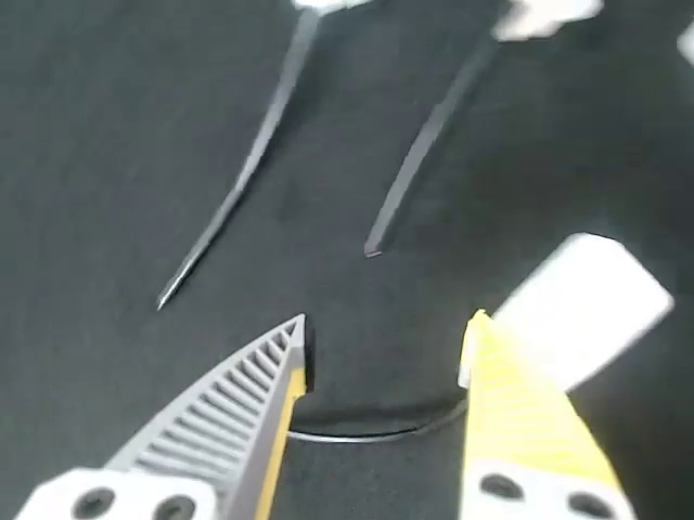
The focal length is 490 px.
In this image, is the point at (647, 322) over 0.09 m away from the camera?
yep
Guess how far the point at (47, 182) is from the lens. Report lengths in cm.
The depth is 19.4 cm.
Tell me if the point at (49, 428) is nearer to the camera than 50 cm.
yep
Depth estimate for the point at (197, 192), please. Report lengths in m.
Looks like 0.187 m.
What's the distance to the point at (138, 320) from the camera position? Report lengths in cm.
Maybe 19.4 cm.
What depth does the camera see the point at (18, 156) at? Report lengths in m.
The camera is 0.195 m from the point at (18, 156).
